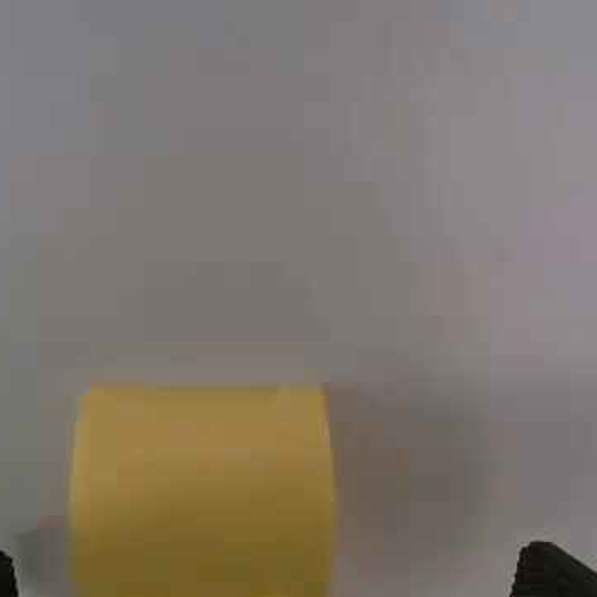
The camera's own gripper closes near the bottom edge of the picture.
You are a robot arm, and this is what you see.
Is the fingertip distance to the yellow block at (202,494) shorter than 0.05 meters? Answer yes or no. Yes.
